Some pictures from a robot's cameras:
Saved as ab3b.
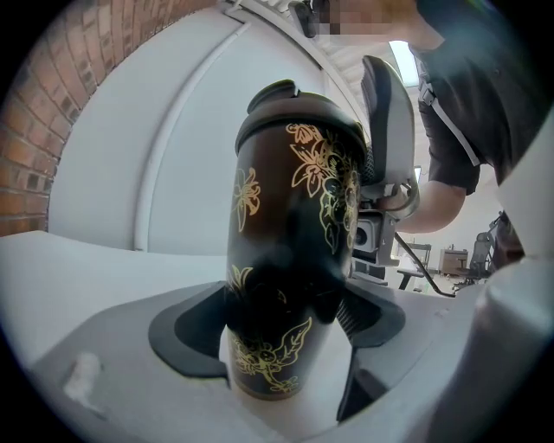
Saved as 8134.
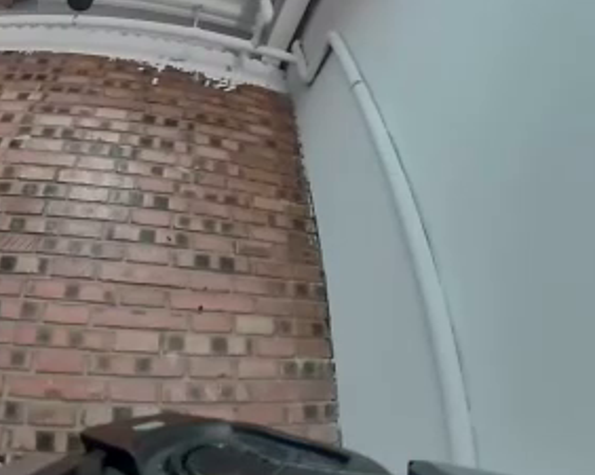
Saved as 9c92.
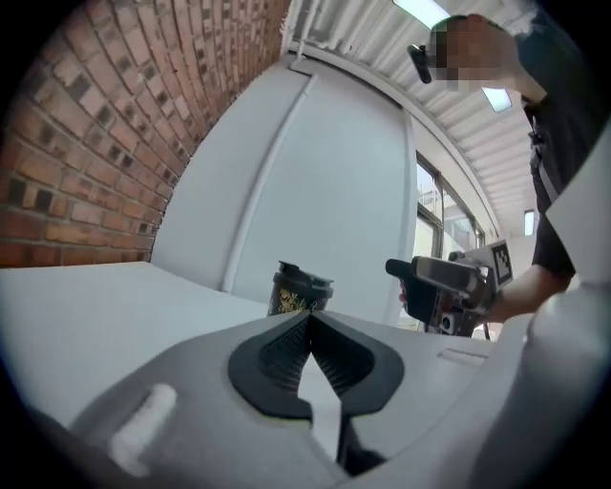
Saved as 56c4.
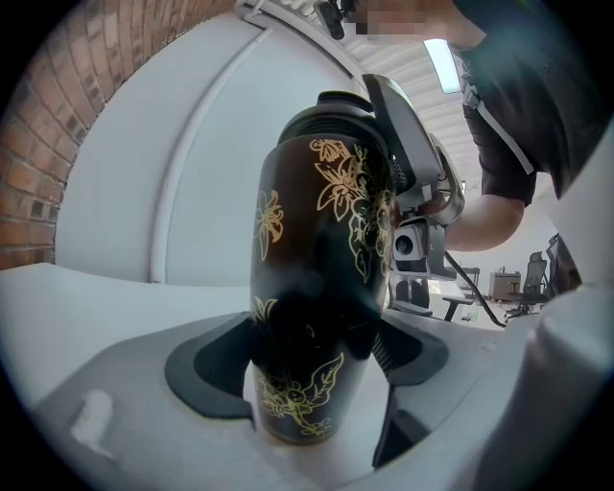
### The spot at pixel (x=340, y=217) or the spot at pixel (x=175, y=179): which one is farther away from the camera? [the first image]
The spot at pixel (x=175, y=179)

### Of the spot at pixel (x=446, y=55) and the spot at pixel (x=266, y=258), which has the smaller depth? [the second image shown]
The spot at pixel (x=446, y=55)

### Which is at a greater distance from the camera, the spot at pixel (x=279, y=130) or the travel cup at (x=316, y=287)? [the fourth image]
The spot at pixel (x=279, y=130)

